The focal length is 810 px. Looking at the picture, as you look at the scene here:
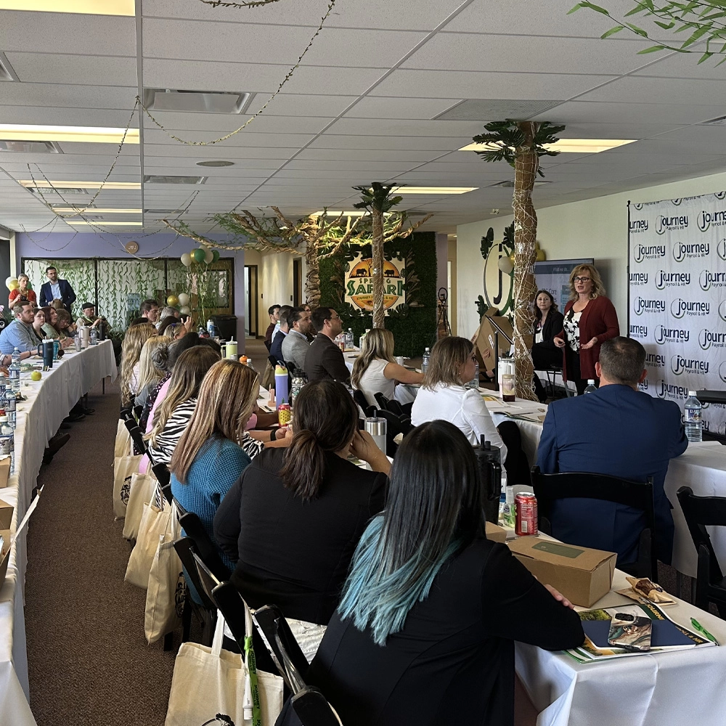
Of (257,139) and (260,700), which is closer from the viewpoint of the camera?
(260,700)

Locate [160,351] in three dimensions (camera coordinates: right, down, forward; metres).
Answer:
(-1.34, -0.08, 5.39)

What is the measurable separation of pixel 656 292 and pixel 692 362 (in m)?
1.02

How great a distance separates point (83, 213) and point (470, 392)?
10148 mm

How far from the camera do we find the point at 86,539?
17.2ft

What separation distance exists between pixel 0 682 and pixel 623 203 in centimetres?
994

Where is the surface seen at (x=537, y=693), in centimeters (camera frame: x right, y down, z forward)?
(41, 77, 190)

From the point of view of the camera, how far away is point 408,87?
4805 millimetres

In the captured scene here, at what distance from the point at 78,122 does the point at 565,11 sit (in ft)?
11.9

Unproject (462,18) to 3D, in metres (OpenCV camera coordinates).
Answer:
(0.44, -1.53, 3.61)

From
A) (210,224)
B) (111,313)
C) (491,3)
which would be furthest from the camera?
(111,313)

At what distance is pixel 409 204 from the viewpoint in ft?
38.3

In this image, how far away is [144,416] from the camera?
16.3 ft

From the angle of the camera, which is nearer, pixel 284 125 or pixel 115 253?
pixel 284 125

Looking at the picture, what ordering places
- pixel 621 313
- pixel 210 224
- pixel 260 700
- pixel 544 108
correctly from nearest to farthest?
pixel 260 700
pixel 544 108
pixel 621 313
pixel 210 224

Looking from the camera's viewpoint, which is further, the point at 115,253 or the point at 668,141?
the point at 115,253

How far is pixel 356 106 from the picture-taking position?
17.4ft

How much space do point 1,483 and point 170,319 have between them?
214 inches

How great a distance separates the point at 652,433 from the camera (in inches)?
134

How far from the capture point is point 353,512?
7.43ft

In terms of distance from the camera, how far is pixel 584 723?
5.91ft

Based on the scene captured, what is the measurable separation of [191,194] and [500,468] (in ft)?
26.7

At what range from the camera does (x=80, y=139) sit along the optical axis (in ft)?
21.2
